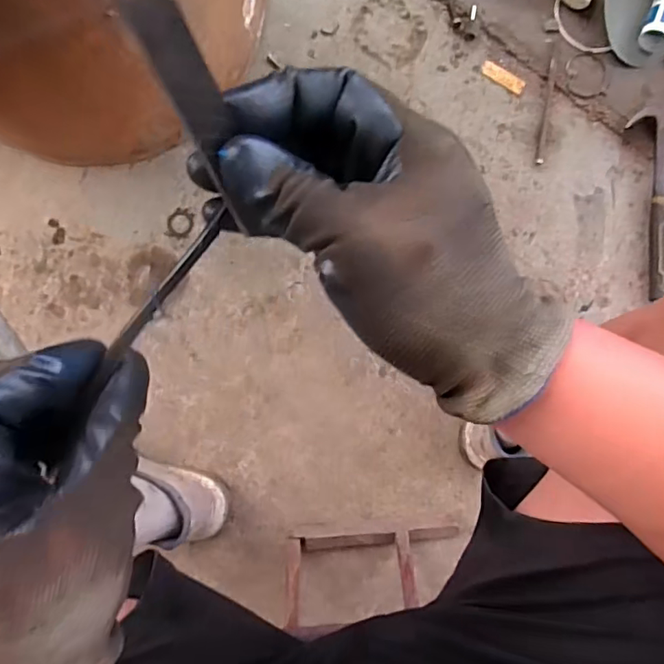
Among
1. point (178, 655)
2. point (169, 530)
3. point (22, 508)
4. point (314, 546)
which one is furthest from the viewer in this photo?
point (314, 546)

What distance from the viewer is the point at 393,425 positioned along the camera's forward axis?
0.843m

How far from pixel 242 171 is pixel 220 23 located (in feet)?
2.360

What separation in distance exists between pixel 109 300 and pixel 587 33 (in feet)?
3.097

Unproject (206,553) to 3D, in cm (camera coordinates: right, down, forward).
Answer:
(-18.9, 34.1, 83.5)

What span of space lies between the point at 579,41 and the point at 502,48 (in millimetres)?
140

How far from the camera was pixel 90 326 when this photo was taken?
35.52 inches

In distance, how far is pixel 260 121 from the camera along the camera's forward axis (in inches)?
8.13

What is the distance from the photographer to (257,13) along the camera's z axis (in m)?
0.908

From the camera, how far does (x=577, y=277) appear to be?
878 mm

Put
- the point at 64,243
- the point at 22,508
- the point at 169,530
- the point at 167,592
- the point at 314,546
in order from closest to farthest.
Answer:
the point at 22,508 < the point at 167,592 < the point at 169,530 < the point at 314,546 < the point at 64,243

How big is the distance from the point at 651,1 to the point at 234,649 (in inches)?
46.35

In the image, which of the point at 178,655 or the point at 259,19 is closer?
the point at 178,655

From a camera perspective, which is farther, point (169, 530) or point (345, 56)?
point (345, 56)

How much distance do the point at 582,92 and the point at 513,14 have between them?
18.5 cm

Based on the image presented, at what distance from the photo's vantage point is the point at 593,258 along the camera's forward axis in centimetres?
88.4

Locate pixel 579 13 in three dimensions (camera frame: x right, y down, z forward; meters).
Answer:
(0.445, -0.571, 0.924)

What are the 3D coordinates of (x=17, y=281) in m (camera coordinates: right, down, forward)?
(-0.496, -0.079, 0.906)

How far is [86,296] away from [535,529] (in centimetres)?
77.1

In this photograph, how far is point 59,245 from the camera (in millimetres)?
912

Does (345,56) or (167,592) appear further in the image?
(345,56)

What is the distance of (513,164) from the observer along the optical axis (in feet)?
2.937

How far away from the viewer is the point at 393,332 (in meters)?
0.195
